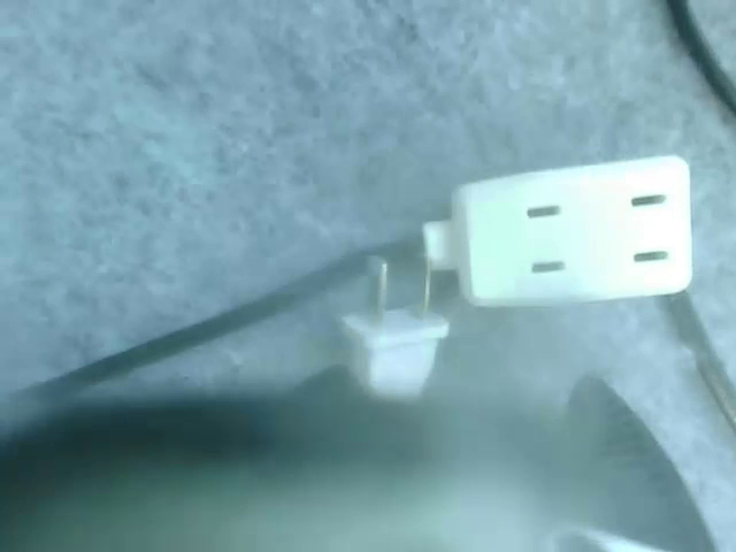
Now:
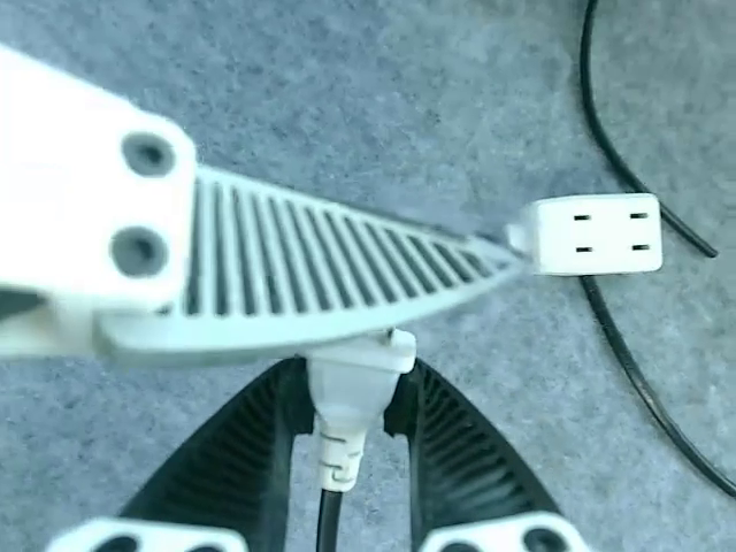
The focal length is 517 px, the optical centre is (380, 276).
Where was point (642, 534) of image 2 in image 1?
out of view
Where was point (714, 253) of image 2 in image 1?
out of view
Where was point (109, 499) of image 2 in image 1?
out of view
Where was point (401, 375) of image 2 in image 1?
moved
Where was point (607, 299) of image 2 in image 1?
[701, 308]
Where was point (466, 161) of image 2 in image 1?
[467, 103]
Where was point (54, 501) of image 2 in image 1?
out of view
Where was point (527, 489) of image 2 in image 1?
on the gripper
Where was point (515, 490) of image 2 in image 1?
on the gripper
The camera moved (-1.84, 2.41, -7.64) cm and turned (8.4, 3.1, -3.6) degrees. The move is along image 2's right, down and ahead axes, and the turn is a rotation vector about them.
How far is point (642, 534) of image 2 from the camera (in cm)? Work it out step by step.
In image 1: out of view, so can't triangulate
Depth by eye: about 21.7 cm
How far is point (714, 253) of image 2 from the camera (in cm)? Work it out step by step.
In image 1: out of view, so can't triangulate
Depth by eye: about 22.1 cm
